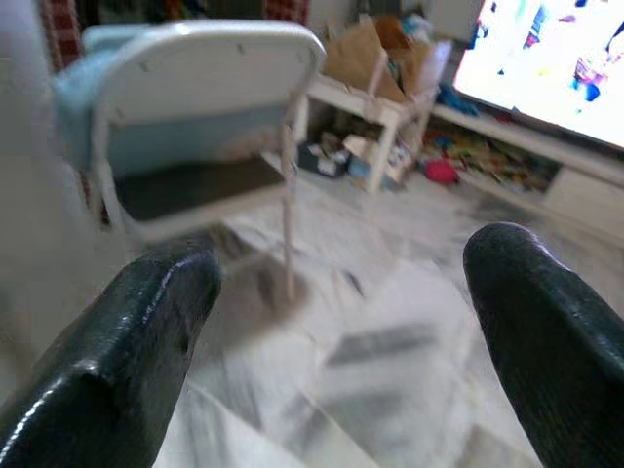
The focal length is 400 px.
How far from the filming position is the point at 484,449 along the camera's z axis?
88.3 centimetres

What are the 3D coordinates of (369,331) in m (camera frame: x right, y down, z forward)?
(0.159, 0.278, 1.094)

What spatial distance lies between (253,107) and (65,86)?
32.7cm

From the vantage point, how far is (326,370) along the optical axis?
0.977 m

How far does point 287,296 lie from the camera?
3.761 feet

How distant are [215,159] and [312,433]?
64.3 cm

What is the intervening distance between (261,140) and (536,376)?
89.5 cm

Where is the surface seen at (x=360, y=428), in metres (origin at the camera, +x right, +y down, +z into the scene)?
(0.109, 0.438, 0.879)

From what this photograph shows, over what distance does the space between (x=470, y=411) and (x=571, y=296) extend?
103.6 cm

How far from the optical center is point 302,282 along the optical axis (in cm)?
120.7

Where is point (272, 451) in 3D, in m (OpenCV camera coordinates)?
(-0.081, 0.457, 0.819)

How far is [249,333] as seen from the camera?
1028 mm

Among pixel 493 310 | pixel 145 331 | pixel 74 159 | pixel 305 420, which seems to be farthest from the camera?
pixel 305 420

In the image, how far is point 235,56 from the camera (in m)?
0.630

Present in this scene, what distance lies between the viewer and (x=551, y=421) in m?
0.068

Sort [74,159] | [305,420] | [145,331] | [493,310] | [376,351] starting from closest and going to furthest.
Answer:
1. [145,331]
2. [493,310]
3. [74,159]
4. [305,420]
5. [376,351]

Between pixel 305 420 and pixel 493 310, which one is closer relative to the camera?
pixel 493 310

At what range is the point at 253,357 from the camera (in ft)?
3.205

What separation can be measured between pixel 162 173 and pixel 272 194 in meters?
0.242

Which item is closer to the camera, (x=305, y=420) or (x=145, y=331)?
(x=145, y=331)

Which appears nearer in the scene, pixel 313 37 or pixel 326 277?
pixel 313 37

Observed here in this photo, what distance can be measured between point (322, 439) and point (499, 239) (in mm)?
885

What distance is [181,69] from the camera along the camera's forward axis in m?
0.590
